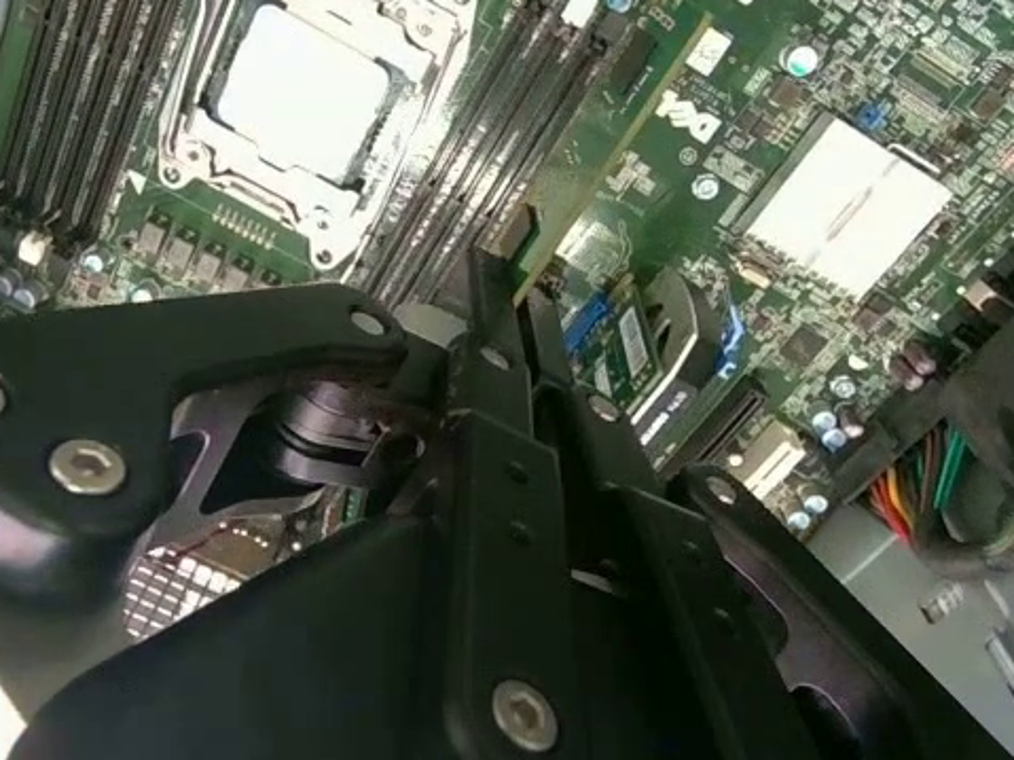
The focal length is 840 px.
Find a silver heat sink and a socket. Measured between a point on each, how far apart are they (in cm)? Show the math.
Silver heat sink: pixel (845, 204), depth ≈ 24.5 cm
Socket: pixel (305, 83), depth ≈ 24.7 cm
Offset in the image plane ≈ 16.3 cm
Depth offset = 24.7 - 24.5 = 0.2 cm
Total distance = √(offset in the image plane² + depth offset²) = √(16.3² + 0.2²) = 16.3 cm
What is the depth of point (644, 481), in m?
0.115
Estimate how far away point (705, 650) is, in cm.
7.8
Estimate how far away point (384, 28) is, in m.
0.239
